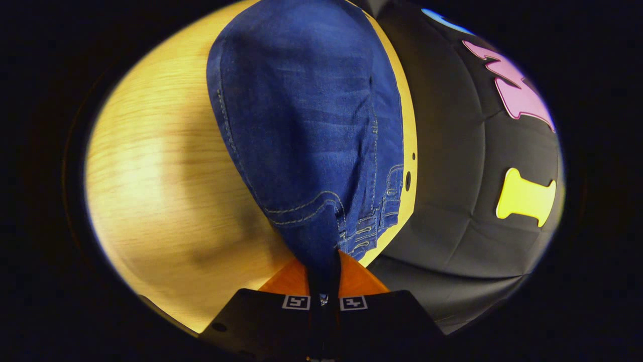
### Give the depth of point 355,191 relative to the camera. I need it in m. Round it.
Around 0.14 m

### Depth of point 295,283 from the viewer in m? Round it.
Around 0.08 m

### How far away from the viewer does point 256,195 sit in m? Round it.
Around 0.09 m

